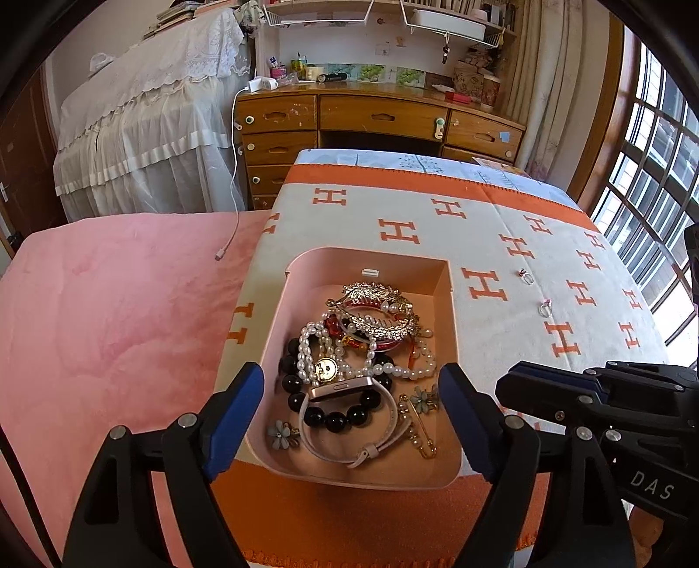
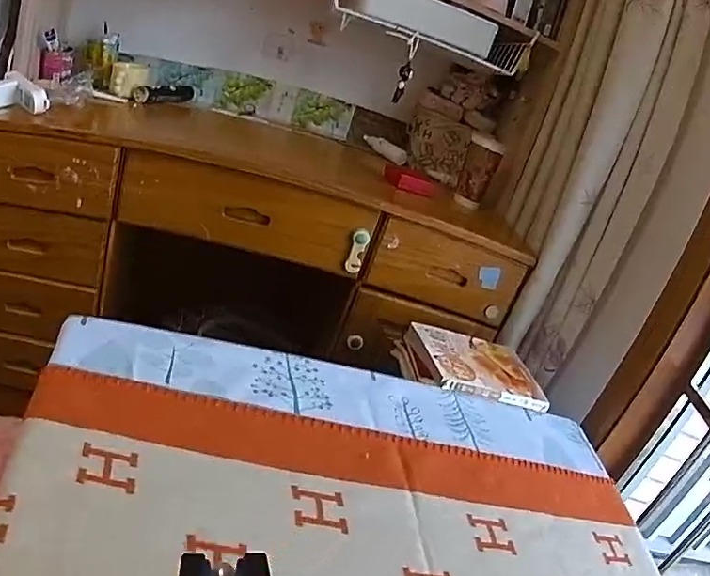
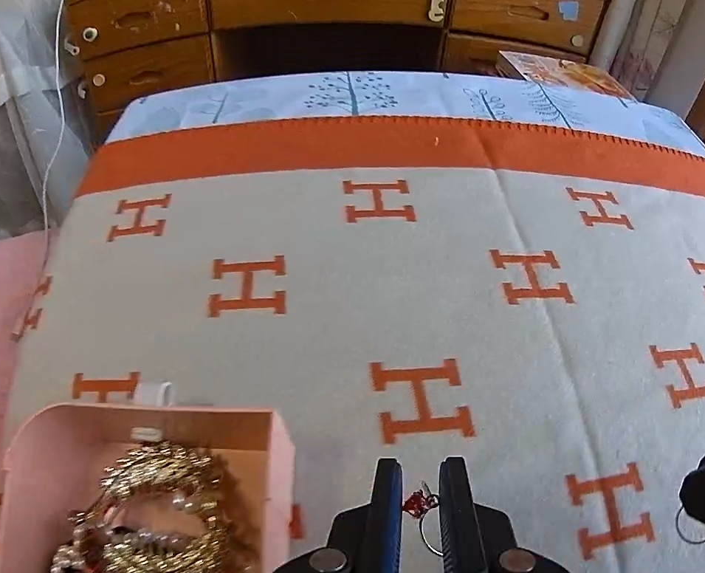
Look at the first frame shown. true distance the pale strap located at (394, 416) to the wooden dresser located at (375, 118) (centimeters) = 102.5
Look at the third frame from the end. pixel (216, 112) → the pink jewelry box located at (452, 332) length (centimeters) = 121.2
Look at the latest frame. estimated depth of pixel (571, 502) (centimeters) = 18.2
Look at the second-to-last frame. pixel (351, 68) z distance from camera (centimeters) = 149.3
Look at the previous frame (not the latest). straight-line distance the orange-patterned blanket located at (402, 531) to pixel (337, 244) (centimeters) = 73.2
